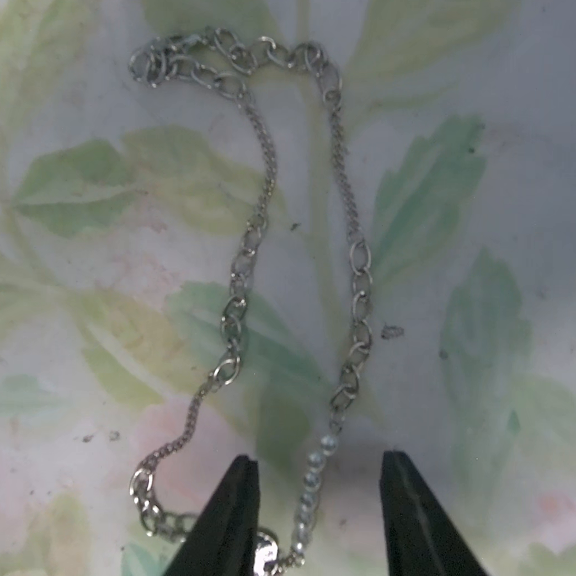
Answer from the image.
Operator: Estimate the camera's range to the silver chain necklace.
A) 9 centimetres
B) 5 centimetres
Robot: A) 9 centimetres
